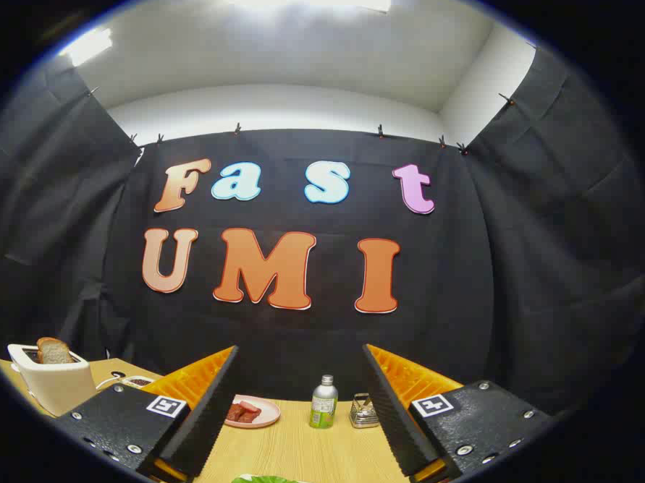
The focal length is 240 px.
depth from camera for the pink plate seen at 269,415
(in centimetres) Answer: About 46.8 cm.
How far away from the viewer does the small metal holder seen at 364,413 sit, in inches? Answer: About 17.0 in.
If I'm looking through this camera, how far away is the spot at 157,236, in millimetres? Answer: About 933 mm.
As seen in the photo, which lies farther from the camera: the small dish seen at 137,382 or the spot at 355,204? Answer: The spot at 355,204.
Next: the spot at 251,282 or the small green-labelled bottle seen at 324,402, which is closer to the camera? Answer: The small green-labelled bottle seen at 324,402.
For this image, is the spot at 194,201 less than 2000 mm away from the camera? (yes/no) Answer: Yes.
